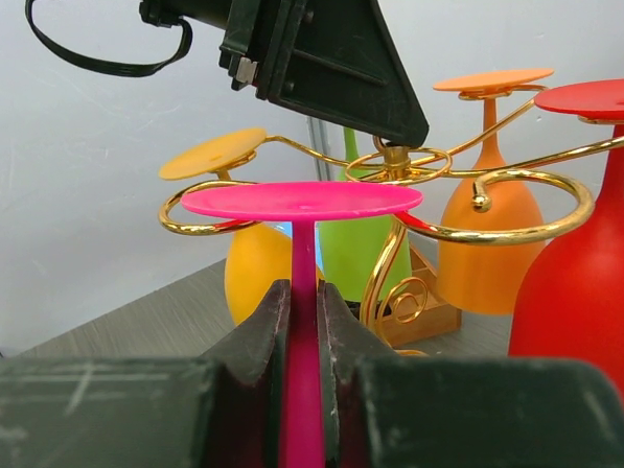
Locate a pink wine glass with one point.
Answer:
(300, 201)

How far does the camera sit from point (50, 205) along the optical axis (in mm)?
683

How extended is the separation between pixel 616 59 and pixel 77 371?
58.9 centimetres

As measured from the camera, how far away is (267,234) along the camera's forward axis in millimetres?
294

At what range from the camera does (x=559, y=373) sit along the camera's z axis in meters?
0.033

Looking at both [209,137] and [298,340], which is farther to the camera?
[209,137]

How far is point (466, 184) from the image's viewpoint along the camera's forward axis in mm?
305

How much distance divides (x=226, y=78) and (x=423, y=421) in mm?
843

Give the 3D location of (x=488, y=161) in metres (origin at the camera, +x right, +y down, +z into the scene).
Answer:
(0.127, -0.052, 0.295)

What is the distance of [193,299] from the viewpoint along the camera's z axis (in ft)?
2.378

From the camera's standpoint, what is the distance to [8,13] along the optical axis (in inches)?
23.18

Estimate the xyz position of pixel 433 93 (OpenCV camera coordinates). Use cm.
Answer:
(19.7, -22.8, 66.9)

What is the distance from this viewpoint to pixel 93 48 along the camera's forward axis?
65.7 cm

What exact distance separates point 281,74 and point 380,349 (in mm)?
134

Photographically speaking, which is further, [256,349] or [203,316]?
[203,316]

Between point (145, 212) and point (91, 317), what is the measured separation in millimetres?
224

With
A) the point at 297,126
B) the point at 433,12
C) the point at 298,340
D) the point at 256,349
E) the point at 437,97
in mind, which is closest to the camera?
the point at 256,349

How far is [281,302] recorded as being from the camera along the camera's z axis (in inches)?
4.63
